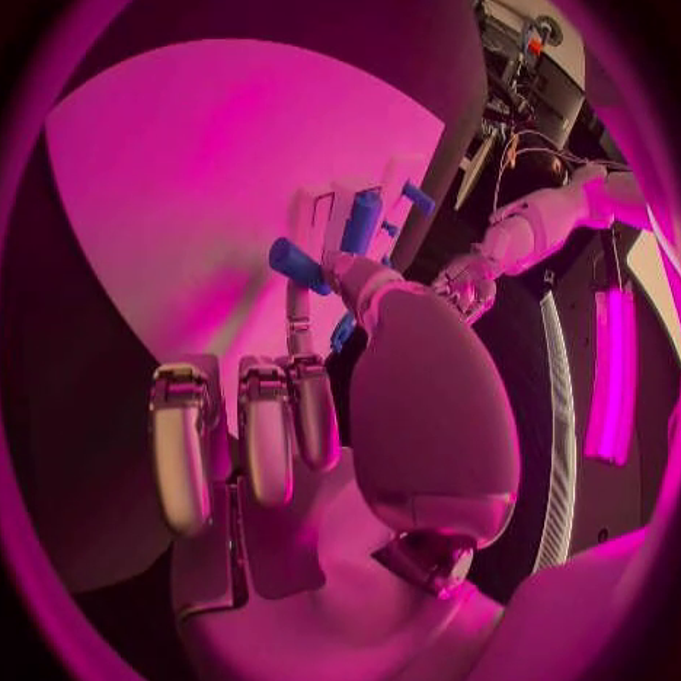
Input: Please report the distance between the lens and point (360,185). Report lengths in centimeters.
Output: 13.0 cm
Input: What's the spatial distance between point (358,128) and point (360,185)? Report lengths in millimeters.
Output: 35 mm
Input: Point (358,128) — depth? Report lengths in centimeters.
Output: 10.7 cm
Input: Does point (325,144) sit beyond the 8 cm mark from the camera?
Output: yes
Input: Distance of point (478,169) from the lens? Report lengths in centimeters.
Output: 108.5 cm
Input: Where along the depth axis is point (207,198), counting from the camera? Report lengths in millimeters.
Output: 66 mm
